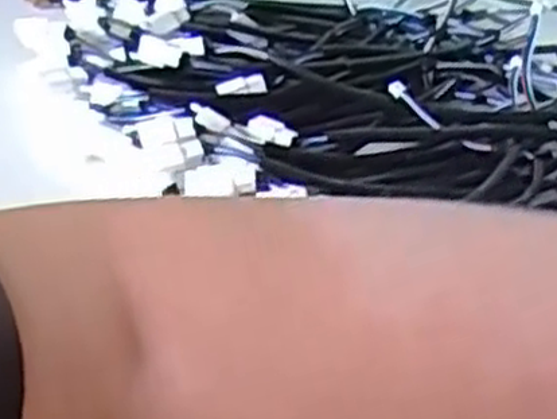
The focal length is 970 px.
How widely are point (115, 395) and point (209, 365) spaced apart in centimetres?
2.1

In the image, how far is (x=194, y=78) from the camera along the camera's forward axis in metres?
0.628

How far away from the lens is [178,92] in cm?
60.0

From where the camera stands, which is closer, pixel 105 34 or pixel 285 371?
pixel 285 371

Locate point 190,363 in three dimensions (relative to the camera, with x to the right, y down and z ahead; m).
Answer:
(-0.019, 0.033, 0.212)

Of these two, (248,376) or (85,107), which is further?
(85,107)

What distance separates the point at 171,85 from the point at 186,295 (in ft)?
1.365

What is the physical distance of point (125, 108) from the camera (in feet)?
1.955

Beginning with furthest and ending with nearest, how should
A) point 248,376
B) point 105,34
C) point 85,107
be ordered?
point 105,34 > point 85,107 > point 248,376

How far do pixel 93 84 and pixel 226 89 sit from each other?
8.3 centimetres

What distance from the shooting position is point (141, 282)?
22.0 centimetres

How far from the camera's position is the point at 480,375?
20.8 cm

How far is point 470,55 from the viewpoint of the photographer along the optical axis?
0.714 m

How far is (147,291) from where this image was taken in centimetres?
21.8

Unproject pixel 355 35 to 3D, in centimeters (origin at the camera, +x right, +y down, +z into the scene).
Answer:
(5.8, -13.0, 71.7)

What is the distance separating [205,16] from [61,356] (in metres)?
0.534

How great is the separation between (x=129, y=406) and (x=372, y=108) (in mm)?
458

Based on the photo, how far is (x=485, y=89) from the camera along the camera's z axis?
0.691 m

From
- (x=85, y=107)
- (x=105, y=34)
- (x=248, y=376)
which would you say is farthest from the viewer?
(x=105, y=34)

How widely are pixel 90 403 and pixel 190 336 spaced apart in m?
0.025

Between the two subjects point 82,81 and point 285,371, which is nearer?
point 285,371

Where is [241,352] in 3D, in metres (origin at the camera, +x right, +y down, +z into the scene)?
(-0.008, 0.031, 0.213)

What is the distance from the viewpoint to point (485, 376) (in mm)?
208
